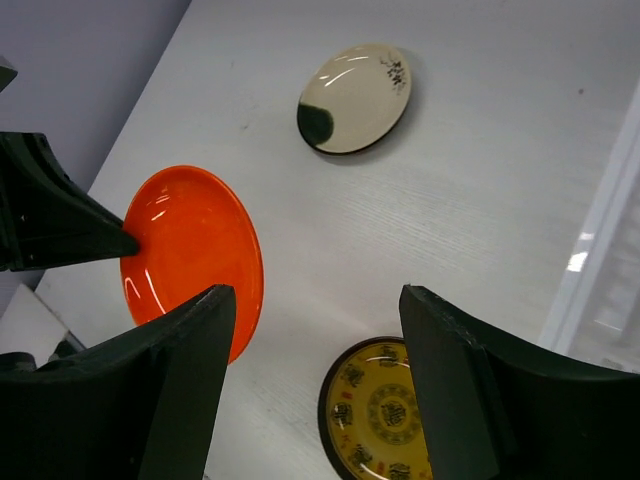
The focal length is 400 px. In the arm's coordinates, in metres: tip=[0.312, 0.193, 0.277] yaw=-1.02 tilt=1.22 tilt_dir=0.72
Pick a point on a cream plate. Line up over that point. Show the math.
Cream plate: at (354, 100)
Going straight down, the gripper lands at: (440, 341)
Gap right in the picture ≈ -0.075 m
Gap up in the picture ≈ 0.303 m
Picture right, in the arm's axes = (cos(yaw), sin(yaw)) = (cos(-1.02), sin(-1.02)) = (0.523, -0.852)
Picture up, in the arm's axes = (-sin(yaw), cos(yaw)) = (0.852, 0.523)
Move = gap right * picture right + gap up * picture up = -0.075 * (0.523, -0.852) + 0.303 * (0.852, 0.523) = (0.219, 0.222) m
Goal = tip + move = (0.312, 0.193) + (0.219, 0.222) = (0.531, 0.415) m
Length of the move = sqrt(0.219^2 + 0.222^2) = 0.312 m
Lined up before the move (within 0.02 m)? 0.312 >= 0.02, so no
